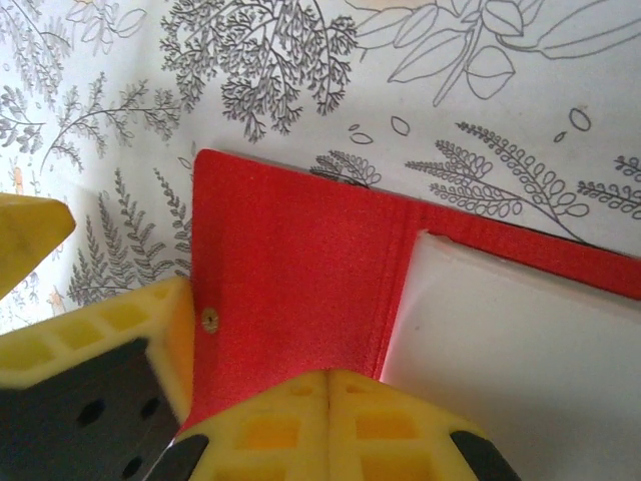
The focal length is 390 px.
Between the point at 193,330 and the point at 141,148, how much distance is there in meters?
0.074

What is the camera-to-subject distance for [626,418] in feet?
0.220

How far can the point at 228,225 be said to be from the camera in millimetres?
121

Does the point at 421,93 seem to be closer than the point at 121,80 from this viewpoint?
Yes

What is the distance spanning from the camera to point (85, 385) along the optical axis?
8.0 cm

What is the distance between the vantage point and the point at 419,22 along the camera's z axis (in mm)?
83

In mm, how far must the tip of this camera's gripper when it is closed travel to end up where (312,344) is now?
17

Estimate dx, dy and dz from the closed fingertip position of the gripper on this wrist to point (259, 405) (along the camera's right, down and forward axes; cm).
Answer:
(-1.3, -0.5, -2.0)

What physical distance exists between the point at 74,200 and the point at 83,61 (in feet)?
0.214

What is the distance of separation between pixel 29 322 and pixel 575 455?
0.975 ft

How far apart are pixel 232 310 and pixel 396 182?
6.8 cm

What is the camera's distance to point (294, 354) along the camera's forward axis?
113mm

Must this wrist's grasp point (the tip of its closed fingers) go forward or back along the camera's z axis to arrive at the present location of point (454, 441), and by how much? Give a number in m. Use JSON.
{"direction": "back", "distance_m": 0.033}

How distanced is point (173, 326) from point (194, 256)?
32mm

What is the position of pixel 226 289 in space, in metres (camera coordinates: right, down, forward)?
(-0.031, 0.016, 0.125)

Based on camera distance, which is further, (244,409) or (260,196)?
(260,196)

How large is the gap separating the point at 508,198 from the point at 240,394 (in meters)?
0.103

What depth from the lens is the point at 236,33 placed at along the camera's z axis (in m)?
0.114

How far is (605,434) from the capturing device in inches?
2.72

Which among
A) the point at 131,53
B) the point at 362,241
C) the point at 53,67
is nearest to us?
the point at 362,241

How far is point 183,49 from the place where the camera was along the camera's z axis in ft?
0.425

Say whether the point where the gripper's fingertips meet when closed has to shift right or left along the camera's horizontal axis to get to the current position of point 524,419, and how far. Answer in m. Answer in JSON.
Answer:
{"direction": "right", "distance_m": 0.039}

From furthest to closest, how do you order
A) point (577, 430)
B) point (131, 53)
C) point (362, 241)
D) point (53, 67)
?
point (53, 67), point (131, 53), point (362, 241), point (577, 430)

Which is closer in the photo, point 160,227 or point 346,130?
point 346,130

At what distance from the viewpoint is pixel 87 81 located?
0.557 feet

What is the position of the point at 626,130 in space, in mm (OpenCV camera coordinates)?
(51, -18, 65)

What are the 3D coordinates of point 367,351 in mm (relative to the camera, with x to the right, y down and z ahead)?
(11, 28, 98)
